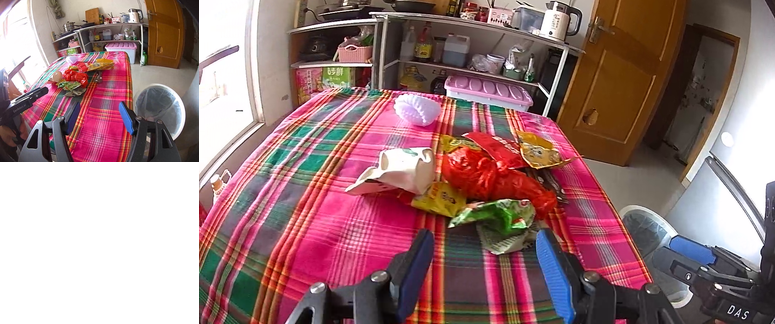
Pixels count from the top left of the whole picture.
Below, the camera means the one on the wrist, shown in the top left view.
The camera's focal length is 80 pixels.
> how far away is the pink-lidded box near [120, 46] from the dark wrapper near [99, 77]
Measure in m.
approximately 1.089 meters
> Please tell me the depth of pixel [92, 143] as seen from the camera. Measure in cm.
approximately 12.9 centimeters
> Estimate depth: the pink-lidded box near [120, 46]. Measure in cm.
approximately 111.7 centimeters
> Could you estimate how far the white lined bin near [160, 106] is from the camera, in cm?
approximately 28.5 centimeters
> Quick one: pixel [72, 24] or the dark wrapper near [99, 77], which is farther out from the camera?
pixel [72, 24]
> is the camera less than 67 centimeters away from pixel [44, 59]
no
